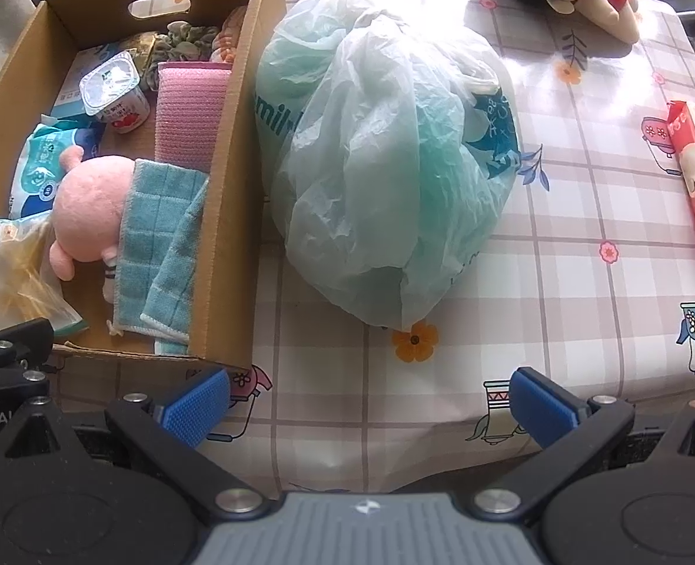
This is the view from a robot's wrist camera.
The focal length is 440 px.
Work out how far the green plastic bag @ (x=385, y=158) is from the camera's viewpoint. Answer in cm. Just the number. 24.2
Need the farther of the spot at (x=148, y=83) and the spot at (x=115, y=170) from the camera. spot at (x=148, y=83)
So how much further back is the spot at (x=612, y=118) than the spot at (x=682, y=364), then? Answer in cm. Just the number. 7.0
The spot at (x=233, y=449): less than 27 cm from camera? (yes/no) no
